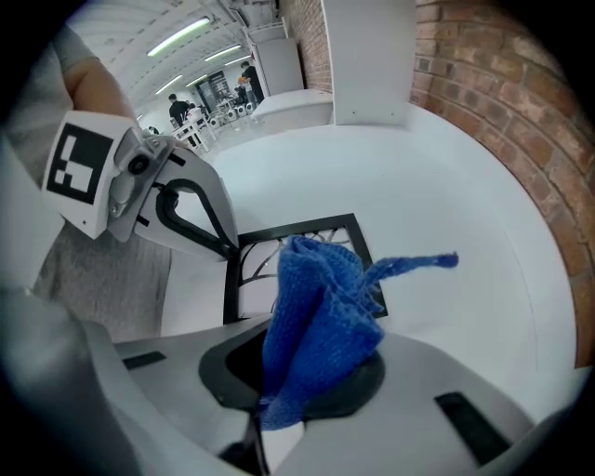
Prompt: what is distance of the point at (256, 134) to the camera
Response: around 87.3in

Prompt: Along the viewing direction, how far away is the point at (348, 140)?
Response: around 10.5in

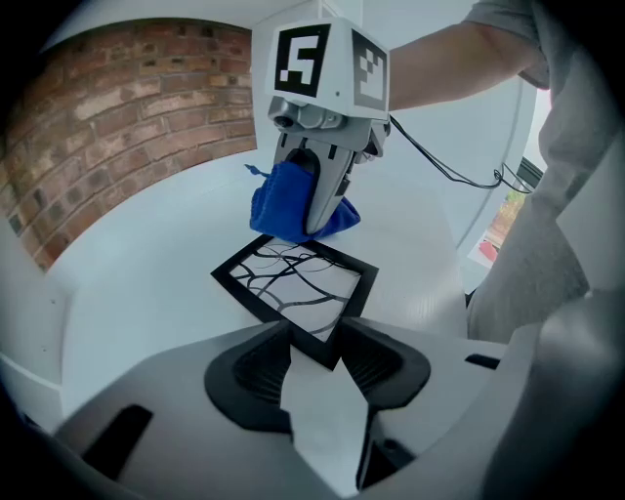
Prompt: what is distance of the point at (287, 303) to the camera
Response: around 5.2in

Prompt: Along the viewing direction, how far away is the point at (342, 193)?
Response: around 5.9in

